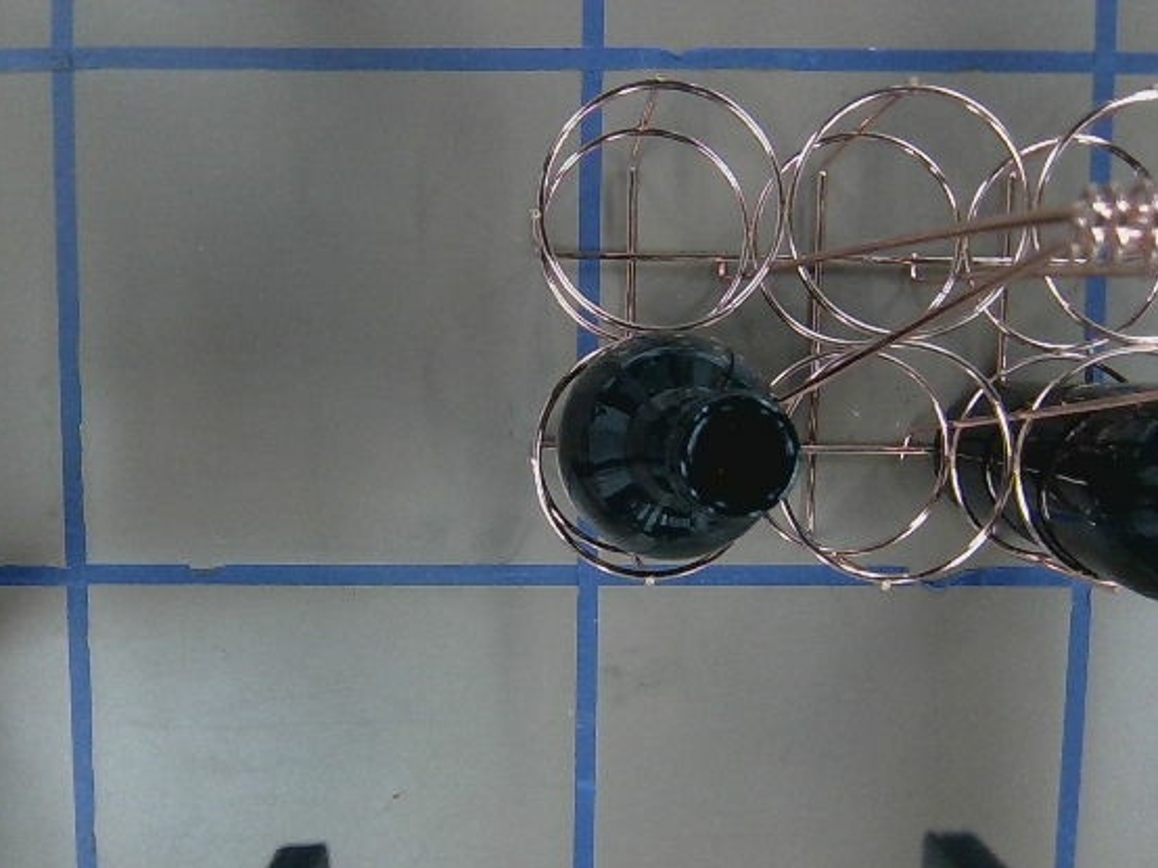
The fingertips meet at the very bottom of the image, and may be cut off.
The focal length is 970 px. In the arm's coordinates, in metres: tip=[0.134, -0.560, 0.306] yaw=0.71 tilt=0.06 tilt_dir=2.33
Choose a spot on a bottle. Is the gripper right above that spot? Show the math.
Bottle: pixel (676, 440)
Where the gripper would land: (577, 604)
Gap right in the picture ≈ 0.016 m
Gap up in the picture ≈ 0.071 m
Picture right, in the arm's axes = (cos(yaw), sin(yaw)) = (cos(0.71), sin(0.71)) = (0.758, 0.652)
Picture up, in the arm's axes = (-sin(yaw), cos(yaw)) = (-0.652, 0.758)
Move = gap right × picture right + gap up × picture up = 0.016 × (0.758, 0.652) + 0.071 × (-0.652, 0.758) = (-0.034, 0.064) m
Goal = tip + move = (0.134, -0.560) + (-0.034, 0.064) = (0.100, -0.496) m
Distance to move = √((-0.034)² + 0.064²) = 0.072 m
Lined up (within 0.02 m)? 0.072 ≥ 0.02, so no
